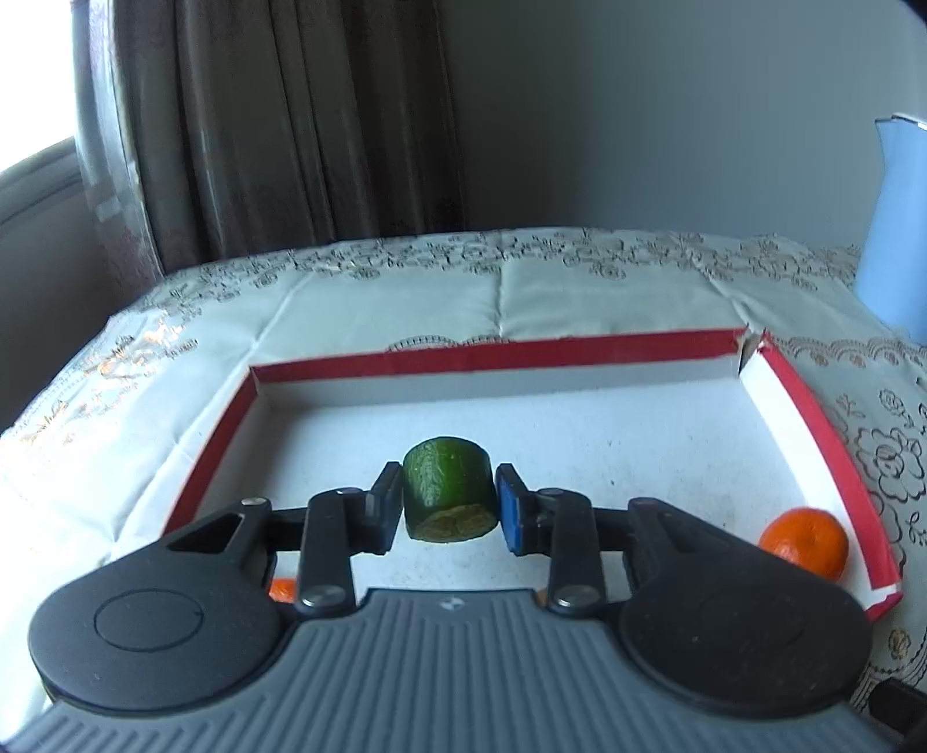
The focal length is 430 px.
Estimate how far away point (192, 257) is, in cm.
59.1
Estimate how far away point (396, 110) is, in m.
0.932
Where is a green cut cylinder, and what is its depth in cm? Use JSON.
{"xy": [449, 490], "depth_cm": 13.0}
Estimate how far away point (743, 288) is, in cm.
34.8
